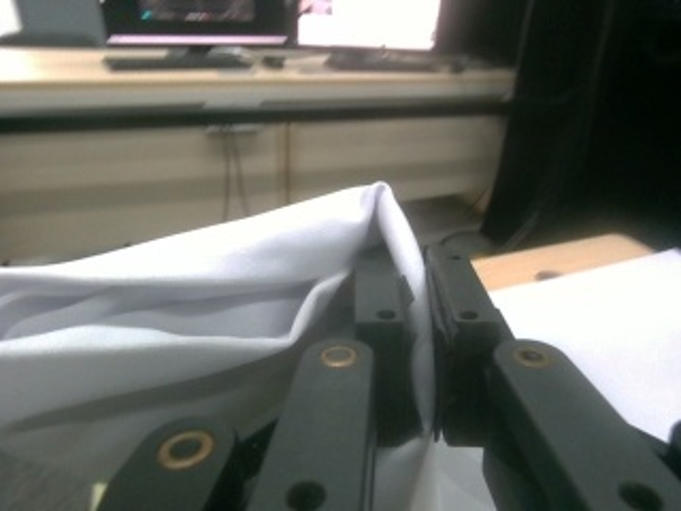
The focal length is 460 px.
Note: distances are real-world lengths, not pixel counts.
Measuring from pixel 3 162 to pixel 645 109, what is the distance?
70.46 inches

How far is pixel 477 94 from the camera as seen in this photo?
67.15 inches

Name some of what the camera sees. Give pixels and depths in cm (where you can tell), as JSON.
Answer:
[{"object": "cabinet", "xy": [211, 160], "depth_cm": 140.7}, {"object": "cloth", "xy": [156, 320]}]

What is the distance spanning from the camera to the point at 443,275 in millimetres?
91

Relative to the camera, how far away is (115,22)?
4.596 feet

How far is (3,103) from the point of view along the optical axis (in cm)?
112.0

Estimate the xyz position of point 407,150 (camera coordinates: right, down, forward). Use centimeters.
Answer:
(25.4, -39.7, 172.7)

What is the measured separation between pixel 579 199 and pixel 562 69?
448 millimetres

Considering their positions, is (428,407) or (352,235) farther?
(352,235)

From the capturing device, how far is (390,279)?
0.091 m

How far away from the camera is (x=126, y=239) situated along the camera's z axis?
1.414 m

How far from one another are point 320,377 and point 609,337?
55.6 cm

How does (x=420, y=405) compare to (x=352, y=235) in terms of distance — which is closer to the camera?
(x=420, y=405)

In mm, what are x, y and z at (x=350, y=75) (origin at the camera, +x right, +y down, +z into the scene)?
(33, -595, 1520)

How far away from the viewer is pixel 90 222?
4.423 feet

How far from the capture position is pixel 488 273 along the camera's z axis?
0.662 metres

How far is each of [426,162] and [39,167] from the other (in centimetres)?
125.9

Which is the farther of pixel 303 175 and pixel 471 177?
pixel 471 177
